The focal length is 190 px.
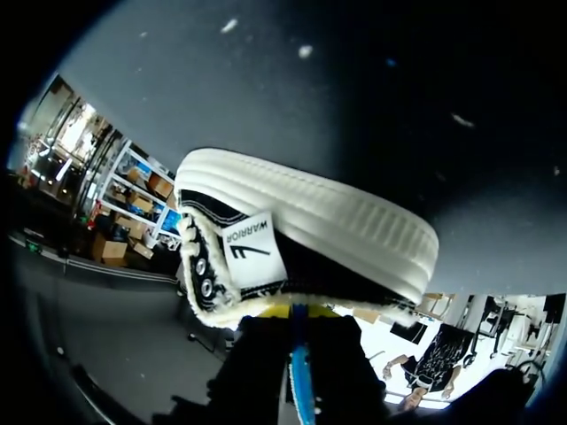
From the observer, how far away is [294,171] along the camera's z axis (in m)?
0.10

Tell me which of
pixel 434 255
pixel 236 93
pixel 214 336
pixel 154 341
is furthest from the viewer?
pixel 214 336

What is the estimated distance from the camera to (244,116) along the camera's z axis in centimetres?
6.6

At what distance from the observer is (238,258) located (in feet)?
0.32

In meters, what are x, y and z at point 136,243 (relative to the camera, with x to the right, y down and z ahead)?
(-2.506, 0.274, 2.138)

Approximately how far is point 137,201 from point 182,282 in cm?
259.9

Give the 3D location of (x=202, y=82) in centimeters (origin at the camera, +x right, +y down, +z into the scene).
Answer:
(-3.7, -5.7, 5.0)

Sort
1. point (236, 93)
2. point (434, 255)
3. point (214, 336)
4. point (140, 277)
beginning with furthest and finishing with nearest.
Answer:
point (214, 336), point (140, 277), point (434, 255), point (236, 93)

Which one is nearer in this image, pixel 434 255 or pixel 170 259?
pixel 434 255

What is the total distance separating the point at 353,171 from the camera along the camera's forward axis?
0.07m

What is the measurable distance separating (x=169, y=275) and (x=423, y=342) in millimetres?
5449

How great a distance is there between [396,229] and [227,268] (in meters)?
0.09

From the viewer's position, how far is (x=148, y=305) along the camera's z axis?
2.80 metres

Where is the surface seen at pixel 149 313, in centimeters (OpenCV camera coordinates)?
(-319.5, 190.9, 278.8)

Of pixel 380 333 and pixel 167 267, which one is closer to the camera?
pixel 380 333

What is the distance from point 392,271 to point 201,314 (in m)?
0.11

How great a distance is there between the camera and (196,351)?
2.92 metres

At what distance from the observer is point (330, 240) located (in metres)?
0.08

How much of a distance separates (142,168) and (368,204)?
9.556 feet

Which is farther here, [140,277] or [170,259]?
[170,259]

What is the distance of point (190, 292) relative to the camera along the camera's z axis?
0.11 metres

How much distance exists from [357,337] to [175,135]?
189mm

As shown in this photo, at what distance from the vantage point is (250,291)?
0.310 ft
